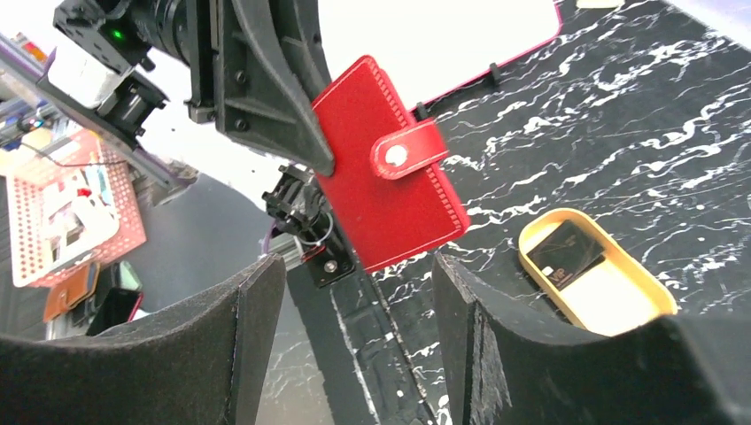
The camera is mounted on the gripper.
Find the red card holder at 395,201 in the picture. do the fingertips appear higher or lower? Lower
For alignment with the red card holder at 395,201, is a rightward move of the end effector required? Yep
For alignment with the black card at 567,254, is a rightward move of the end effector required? Yep
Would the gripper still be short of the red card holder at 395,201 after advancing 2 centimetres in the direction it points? Yep
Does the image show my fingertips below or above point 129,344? Above
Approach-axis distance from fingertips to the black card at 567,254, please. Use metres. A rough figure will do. 0.20 metres
